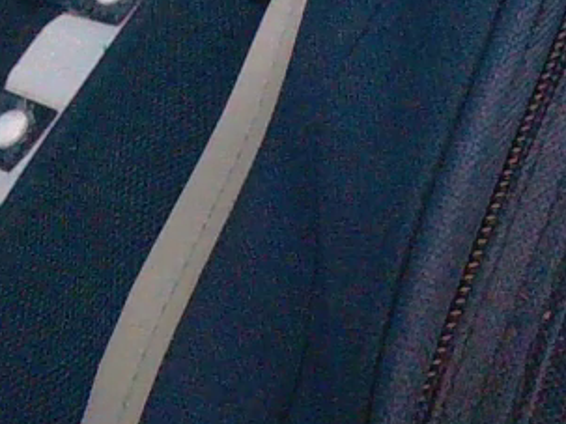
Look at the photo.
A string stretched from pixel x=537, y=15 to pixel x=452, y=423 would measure 52 millimeters.
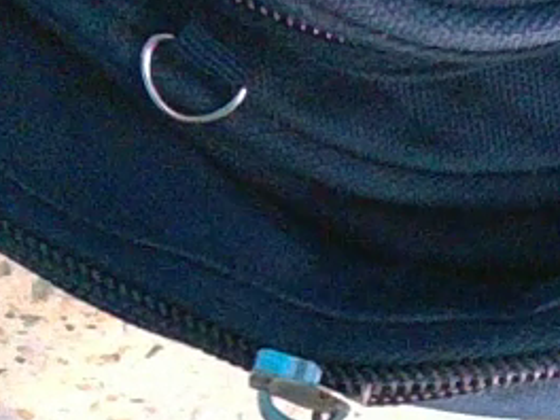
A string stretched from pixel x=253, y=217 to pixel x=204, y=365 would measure 34 millimeters.
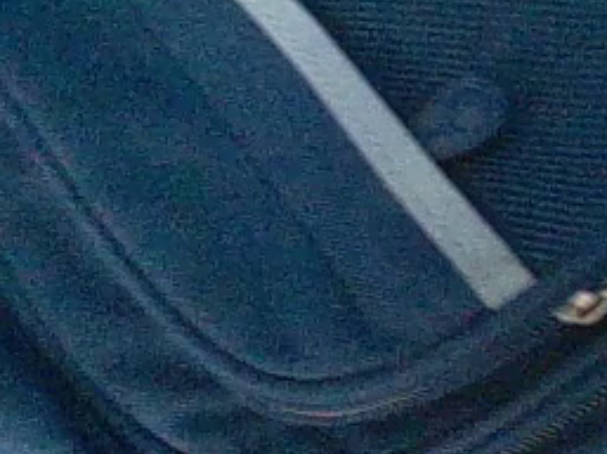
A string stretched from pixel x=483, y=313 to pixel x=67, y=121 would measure 102 millimeters.
